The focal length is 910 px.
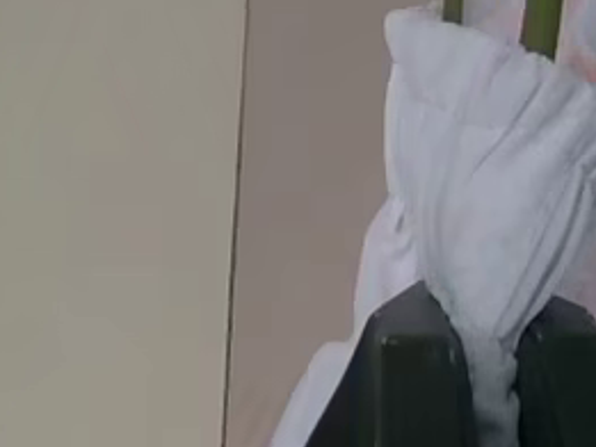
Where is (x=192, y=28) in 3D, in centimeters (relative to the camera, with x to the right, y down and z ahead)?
(-4.6, -8.6, 41.1)

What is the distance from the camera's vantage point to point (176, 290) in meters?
0.34

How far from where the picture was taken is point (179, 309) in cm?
34.0

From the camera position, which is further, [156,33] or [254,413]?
[156,33]

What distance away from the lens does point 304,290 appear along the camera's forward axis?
314 mm

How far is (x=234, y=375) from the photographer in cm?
31.2

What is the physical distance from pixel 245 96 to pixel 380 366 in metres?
0.31

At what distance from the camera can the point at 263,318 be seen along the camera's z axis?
12.50 inches

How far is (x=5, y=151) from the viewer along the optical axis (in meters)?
0.44

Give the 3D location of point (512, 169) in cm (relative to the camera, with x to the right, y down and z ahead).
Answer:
(2.0, -0.5, 8.1)

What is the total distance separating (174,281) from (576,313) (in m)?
0.28

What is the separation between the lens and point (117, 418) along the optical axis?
0.33 meters

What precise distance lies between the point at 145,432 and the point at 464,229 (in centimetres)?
26.0

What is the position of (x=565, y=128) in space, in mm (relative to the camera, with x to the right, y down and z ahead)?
(24, -9, 81)

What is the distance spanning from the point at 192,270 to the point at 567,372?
0.28m

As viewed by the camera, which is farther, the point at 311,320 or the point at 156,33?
the point at 156,33

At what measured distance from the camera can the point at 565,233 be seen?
0.08 m

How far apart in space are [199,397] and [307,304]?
0.163 feet

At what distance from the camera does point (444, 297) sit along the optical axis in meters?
0.08
